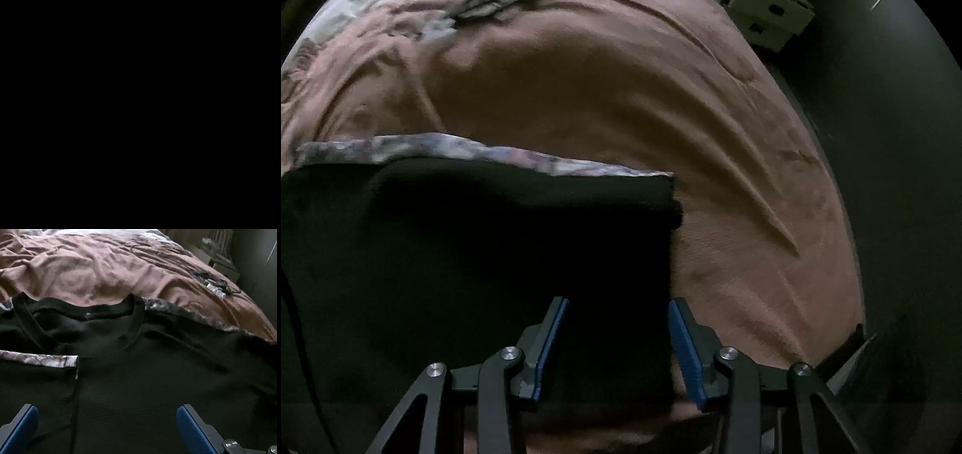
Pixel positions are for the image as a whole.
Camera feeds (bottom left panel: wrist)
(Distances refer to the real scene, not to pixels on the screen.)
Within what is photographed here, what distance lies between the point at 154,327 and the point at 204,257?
1.179 m

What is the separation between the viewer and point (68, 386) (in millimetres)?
174

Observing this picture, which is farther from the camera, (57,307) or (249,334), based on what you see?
(249,334)

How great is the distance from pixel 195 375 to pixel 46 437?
202 mm

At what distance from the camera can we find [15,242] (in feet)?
1.015

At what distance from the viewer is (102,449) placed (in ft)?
0.461

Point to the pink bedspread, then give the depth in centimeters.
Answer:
(46, 267), 26.7 centimeters

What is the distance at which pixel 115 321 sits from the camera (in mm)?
265

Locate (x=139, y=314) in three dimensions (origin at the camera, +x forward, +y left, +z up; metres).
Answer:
(0.285, -0.002, 0.043)

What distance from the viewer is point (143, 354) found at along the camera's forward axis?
9.45 inches

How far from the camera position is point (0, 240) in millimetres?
300

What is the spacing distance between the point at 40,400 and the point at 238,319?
0.439 m

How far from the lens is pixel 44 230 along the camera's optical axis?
1.659ft

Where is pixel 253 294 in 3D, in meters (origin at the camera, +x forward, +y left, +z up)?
(1.250, -0.979, 0.400)

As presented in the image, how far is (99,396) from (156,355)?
102 mm

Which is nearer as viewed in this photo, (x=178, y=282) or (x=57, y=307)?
(x=57, y=307)

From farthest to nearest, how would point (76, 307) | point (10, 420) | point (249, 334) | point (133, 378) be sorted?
point (249, 334) → point (76, 307) → point (133, 378) → point (10, 420)

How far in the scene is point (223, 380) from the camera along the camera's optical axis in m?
0.255
